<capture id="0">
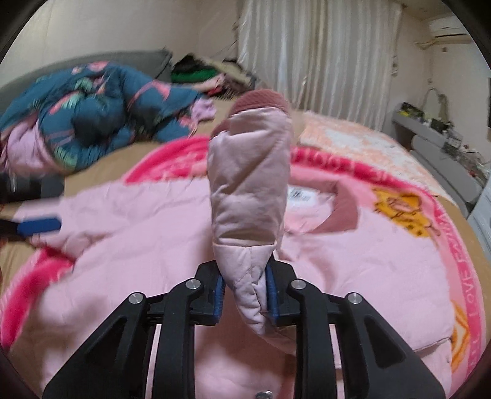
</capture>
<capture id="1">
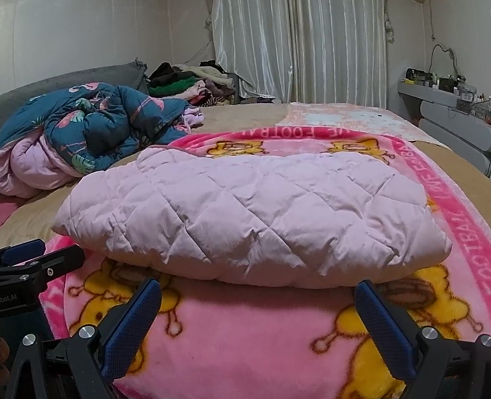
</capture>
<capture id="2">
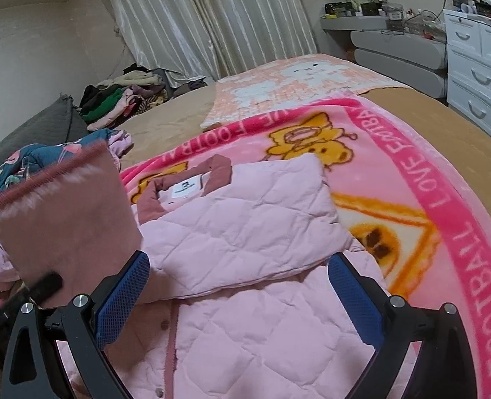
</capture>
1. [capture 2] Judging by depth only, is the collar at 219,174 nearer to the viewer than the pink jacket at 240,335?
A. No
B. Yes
A. No
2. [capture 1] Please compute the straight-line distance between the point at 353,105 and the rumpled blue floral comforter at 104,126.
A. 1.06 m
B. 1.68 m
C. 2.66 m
B. 1.68 m
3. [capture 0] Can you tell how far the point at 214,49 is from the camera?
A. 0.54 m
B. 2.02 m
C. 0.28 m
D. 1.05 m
B. 2.02 m
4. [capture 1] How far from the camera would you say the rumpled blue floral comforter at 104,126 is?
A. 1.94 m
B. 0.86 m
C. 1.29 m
B. 0.86 m
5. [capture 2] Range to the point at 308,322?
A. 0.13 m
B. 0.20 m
B. 0.20 m
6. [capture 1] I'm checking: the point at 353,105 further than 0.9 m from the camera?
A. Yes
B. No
A. Yes
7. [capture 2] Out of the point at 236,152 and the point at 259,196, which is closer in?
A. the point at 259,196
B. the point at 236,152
A. the point at 259,196
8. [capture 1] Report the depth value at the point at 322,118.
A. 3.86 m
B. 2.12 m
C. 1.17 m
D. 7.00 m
C. 1.17 m
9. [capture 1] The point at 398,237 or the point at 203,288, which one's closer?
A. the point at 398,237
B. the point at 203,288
A. the point at 398,237
